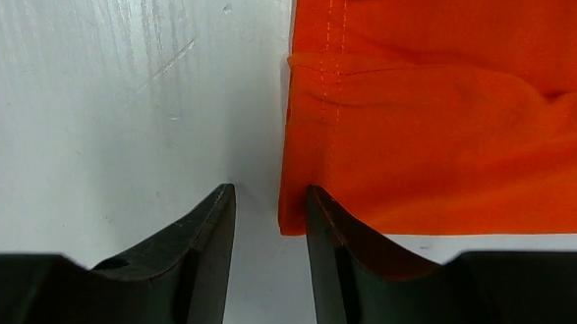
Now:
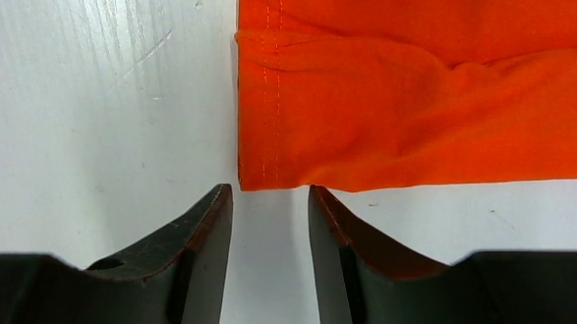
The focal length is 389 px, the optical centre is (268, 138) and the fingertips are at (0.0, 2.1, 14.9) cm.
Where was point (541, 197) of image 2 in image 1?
out of view
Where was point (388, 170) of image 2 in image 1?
[458, 215]
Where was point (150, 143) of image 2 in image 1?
[167, 170]
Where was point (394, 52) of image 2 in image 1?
[479, 81]
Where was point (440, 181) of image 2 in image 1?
[522, 230]
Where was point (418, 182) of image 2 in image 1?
[493, 230]
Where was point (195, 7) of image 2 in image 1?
[223, 11]
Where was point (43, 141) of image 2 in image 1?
[45, 164]
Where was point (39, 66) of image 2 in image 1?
[41, 78]
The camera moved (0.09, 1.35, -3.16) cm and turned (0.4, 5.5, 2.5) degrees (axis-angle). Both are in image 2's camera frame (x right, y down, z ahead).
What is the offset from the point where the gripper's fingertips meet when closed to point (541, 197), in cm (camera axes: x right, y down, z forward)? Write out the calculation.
Match in image 1: out of view, so can't triangulate
Depth by eye: about 20.8 cm
Right of the camera: about 14.8 cm
Down from the camera: about 3.2 cm
Offset = (right, down, depth) - fingertips = (14.8, 3.2, 20.8) - (0.0, 2.1, 14.9) = (14.8, 1.1, 5.9) cm
Between the fingers? no
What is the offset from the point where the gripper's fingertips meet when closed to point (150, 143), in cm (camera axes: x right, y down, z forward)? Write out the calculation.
Match in image 1: (167, 170)
Lens distortion: small
Corrected for the turn = (167, 170) rotated by (-0.4, -5.5, -2.5) degrees = (128, 179)
Parallax in y = 179 - 143 = 36 px
Pixels from centre = 179 - 138 = 41 px
Depth = (focal length * move down - pixels from centre * move ahead) / parallax = (389 * 1.35 - 41 * (-3.16)) / 36 = (525.15 - (-129.56)) / 36 = 654.71 / 36 = 18.2 cm
Right of the camera = (x - centre x) * depth / focal length = (150 - 268) * 18.2 / 389 = -5.5 cm
Down from the camera = (y - centre y) * depth / focal length = (143 - 138) * 18.2 / 389 = 0.2 cm
Offset = (right, down, depth) - fingertips = (-5.5, 0.2, 18.2) - (0.0, 2.1, 14.9) = (-5.5, -1.9, 3.3) cm
Between the fingers? no
